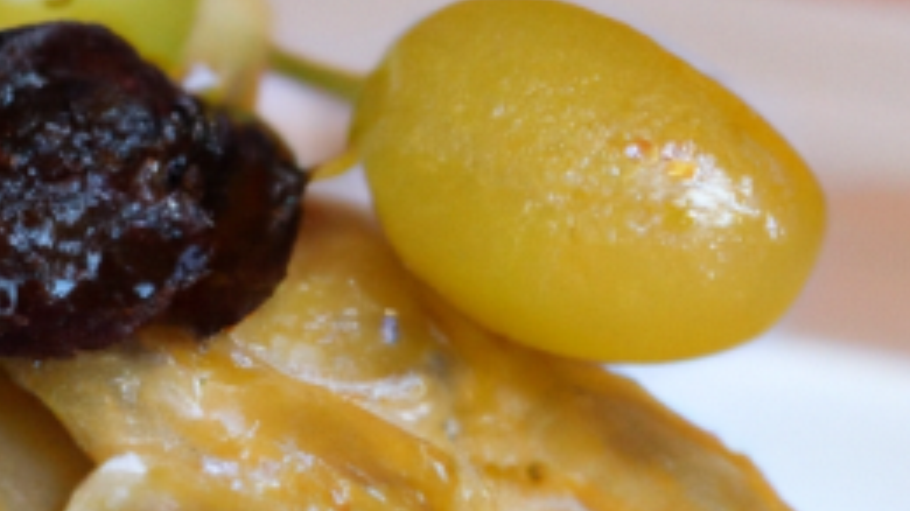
[request] Is it more than 30 cm from the camera to the dried prune at (47,204)?
[reply] no
[request] distance from the dried prune at (47,204) to the green grape at (582,183)?
[reply] Around 3.6 cm, point to point.
[request] Could you estimate how far the green grape at (582,183) is from the camera?
[reply] The depth is 22.2 cm.
[request] How much distance lies between point (218,484) and point (425,502), point to point?
[reply] About 1.5 cm apart.
[request] Point (463,341) — depth?
[reply] It's 23.4 cm away.
[request] What's the range from the camera to point (218,484)?
[reply] 22.6 cm.
